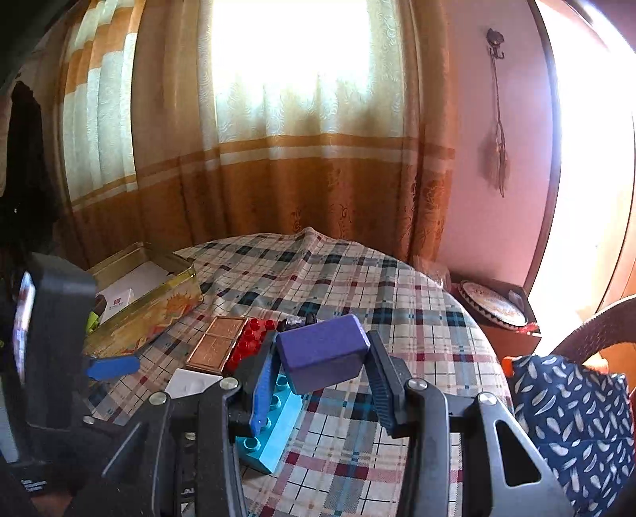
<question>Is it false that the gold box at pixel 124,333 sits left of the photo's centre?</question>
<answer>no</answer>
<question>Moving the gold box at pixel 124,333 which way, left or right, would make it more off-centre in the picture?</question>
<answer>left</answer>
